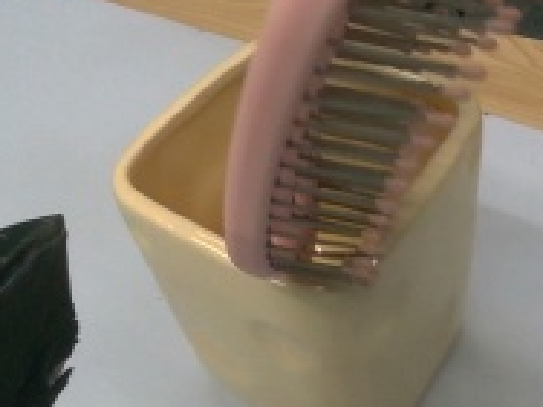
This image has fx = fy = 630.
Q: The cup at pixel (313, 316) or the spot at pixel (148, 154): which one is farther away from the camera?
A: spot at pixel (148, 154)
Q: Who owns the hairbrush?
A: I can't tell from the photo who owns it.
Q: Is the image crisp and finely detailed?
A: No, it looks rather soft and low in resolution.
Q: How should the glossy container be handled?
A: Gently, with a firm, steady grip.
